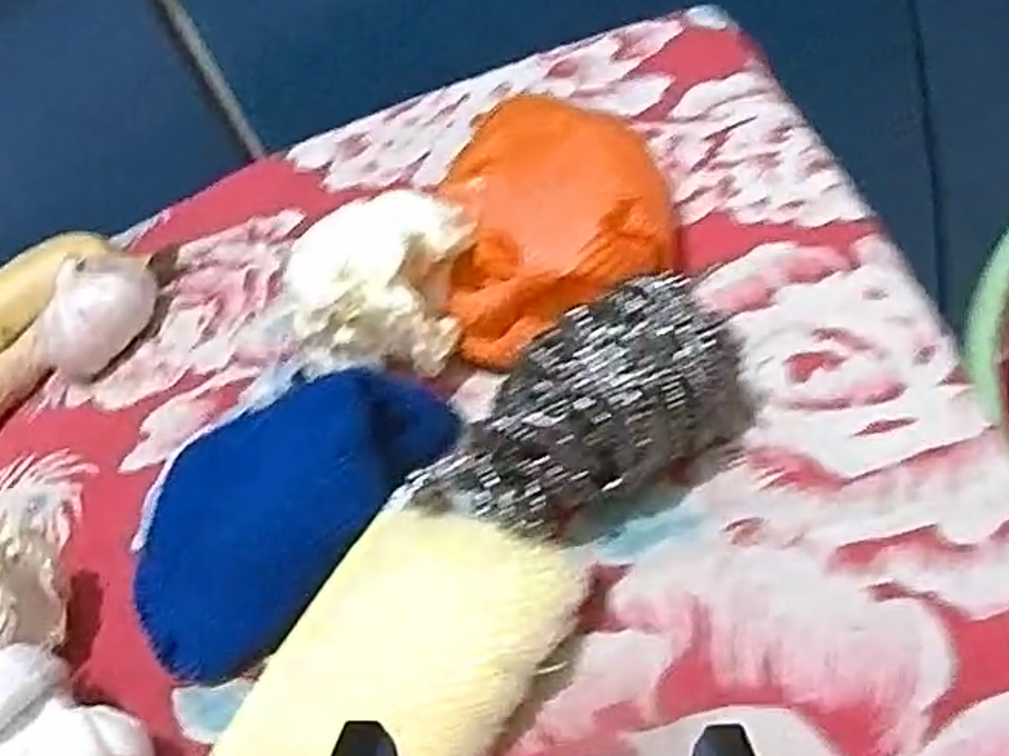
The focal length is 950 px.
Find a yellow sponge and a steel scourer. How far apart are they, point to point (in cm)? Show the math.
Yellow sponge: pixel (399, 689), depth ≈ 18.0 cm
Steel scourer: pixel (620, 394), depth ≈ 19.3 cm
Offset across the image ≈ 7.3 cm
Depth offset = 19.3 - 18.0 = 1.3 cm
Distance = √(offset across the image² + depth offset²) = √(7.3² + 1.3²) = 7.4 cm
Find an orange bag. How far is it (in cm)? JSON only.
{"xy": [556, 220], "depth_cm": 23.7}
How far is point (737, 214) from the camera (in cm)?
27.5
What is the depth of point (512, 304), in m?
0.24
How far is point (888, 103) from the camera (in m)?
0.64
